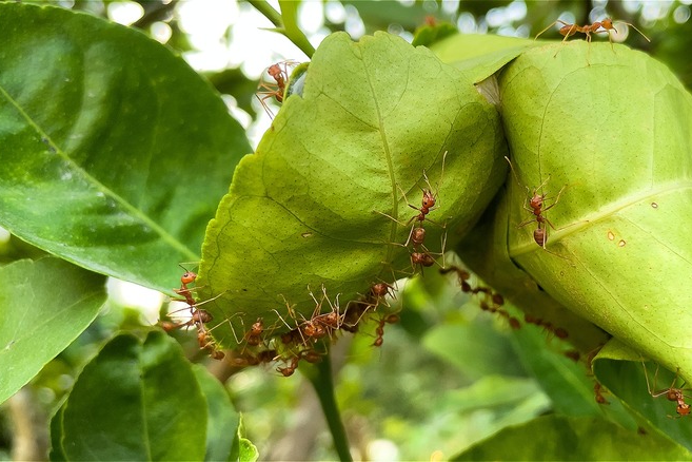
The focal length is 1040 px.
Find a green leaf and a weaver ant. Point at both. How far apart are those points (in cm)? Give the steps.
Green leaf: at (616, 196), depth: about 13.3 cm
Weaver ant: at (589, 30), depth: about 15.0 cm
Difference in the image plane: about 2.4 cm
Depth difference = 15.0 - 13.3 = 1.7 cm
Straight-line distance = sqrt(difference in the image plane^2 + depth difference^2) = sqrt(2.4^2 + 1.7^2) = 2.9 cm
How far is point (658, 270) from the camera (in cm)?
13.1
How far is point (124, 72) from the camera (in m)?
0.16
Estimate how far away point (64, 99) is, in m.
0.15
